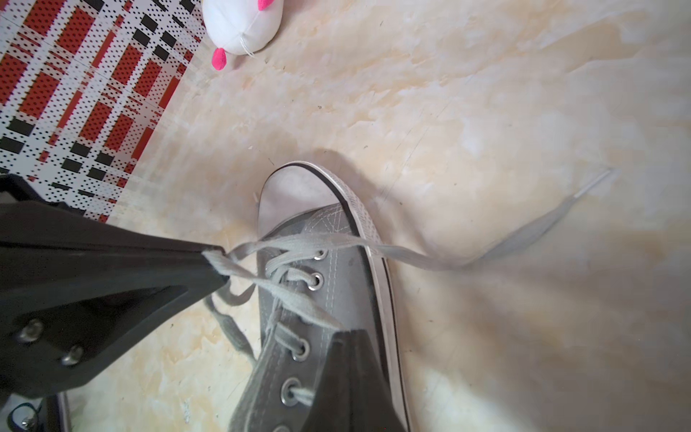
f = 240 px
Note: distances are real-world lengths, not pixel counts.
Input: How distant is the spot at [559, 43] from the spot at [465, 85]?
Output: Approximately 5.4 cm.
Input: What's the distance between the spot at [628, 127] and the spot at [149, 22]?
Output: They're about 69.6 cm apart.
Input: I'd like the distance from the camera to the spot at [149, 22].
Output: The depth is 46.6 cm.
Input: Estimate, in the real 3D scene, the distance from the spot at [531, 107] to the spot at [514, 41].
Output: About 5.1 cm.
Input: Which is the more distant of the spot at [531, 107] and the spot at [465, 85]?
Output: The spot at [465, 85] lies farther out.
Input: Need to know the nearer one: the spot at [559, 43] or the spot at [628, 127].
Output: That's the spot at [628, 127].
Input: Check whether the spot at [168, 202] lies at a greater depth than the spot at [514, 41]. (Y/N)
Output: Y
